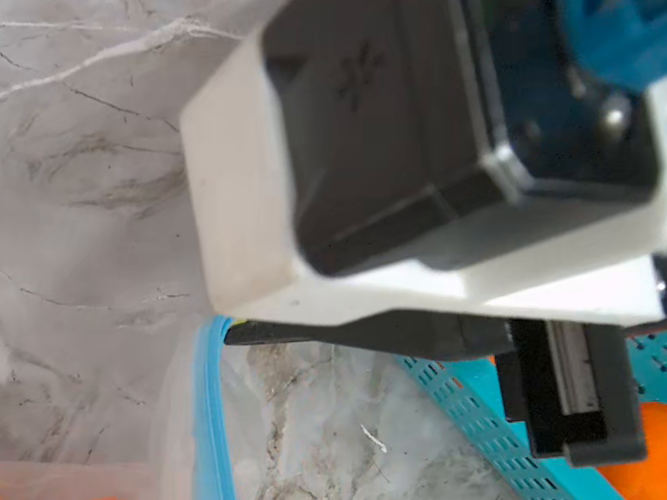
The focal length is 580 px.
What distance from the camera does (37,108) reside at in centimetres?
37.2

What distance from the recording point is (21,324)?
30.1 cm

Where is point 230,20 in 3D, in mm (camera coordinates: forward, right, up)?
(430, -76, 145)

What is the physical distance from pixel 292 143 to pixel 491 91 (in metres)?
0.024

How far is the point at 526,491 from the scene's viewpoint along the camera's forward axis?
296mm

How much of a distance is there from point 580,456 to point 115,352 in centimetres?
24.6

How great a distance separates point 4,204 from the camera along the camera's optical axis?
1.097 ft

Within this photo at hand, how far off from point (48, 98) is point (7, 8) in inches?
3.35

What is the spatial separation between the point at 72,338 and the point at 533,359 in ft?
0.825

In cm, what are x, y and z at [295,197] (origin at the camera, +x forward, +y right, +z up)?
(7.4, -0.5, 0.6)

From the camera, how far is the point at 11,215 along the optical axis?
332mm

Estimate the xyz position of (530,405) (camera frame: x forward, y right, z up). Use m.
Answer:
(0.139, 0.042, -0.034)

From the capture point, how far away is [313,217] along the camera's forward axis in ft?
0.235

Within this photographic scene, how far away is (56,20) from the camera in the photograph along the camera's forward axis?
0.408 metres

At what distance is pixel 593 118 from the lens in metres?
0.068

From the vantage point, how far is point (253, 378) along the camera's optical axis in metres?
0.314
